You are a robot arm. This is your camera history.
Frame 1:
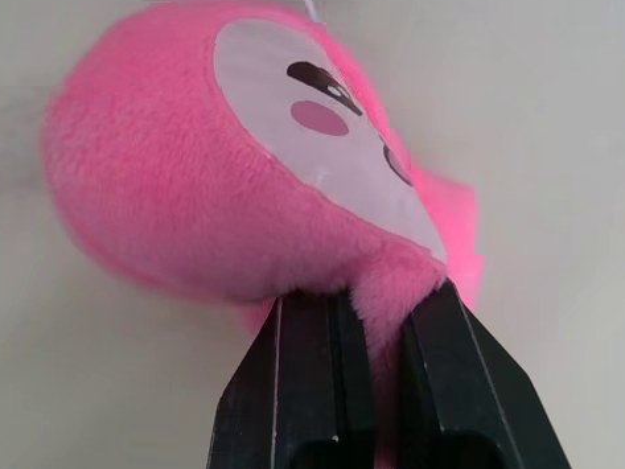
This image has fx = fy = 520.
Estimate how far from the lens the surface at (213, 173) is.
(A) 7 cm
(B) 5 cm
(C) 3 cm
(A)
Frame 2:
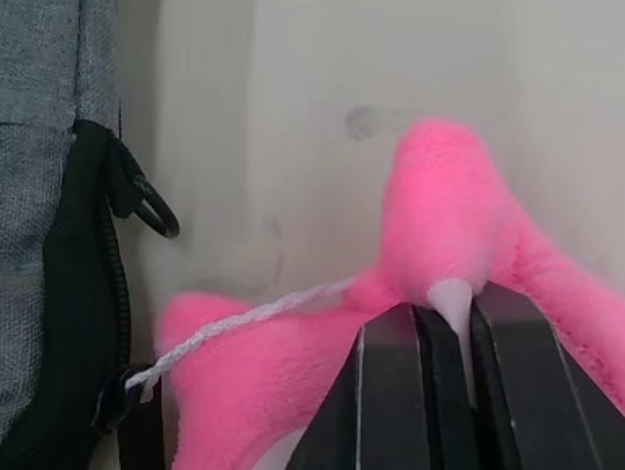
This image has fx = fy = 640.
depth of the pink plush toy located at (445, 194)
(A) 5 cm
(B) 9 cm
(B)
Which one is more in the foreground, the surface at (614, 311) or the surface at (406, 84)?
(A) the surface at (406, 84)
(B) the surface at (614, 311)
(B)
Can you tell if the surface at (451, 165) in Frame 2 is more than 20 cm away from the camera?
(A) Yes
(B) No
(B)
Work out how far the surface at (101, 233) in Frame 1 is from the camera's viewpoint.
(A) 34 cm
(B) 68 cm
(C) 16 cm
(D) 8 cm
(D)
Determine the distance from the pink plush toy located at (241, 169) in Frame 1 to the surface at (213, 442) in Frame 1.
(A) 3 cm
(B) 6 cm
(A)
